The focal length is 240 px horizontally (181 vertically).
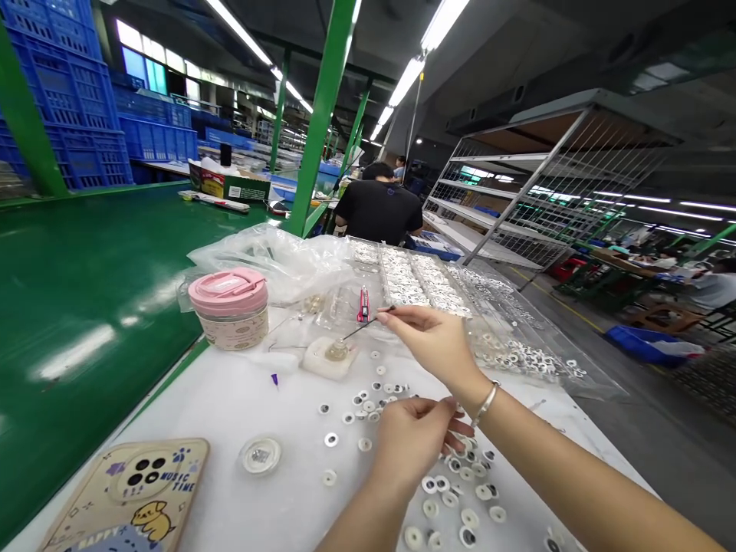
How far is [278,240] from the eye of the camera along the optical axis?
47.6 cm

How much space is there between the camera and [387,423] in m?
0.238

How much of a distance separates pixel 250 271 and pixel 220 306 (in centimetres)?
6.8

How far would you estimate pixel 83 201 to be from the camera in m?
0.824

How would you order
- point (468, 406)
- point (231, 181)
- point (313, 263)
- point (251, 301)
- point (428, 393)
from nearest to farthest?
point (468, 406) < point (251, 301) < point (428, 393) < point (313, 263) < point (231, 181)

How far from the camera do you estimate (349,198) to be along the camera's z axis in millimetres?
1187

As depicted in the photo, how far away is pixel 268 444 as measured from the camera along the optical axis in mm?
235

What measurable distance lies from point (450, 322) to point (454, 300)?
1.129ft

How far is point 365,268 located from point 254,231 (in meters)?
0.279

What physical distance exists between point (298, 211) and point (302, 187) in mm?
88

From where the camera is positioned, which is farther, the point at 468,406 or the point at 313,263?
the point at 313,263

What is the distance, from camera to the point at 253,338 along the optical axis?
0.330m

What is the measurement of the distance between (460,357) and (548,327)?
62.4 centimetres

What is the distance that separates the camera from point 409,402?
0.261 m

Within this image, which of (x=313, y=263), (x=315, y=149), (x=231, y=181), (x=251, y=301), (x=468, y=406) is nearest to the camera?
(x=468, y=406)

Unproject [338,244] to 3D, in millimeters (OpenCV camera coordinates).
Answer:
(-64, -90, 516)

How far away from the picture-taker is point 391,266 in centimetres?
65.7

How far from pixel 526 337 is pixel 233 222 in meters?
1.253

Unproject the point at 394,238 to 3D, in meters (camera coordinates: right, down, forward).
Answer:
(0.141, -0.275, 1.340)

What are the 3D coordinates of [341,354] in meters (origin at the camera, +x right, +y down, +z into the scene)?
(-0.037, 0.144, 0.332)

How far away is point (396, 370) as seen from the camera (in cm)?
37.3

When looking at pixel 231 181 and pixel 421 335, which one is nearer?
pixel 421 335

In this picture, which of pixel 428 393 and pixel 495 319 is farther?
pixel 495 319
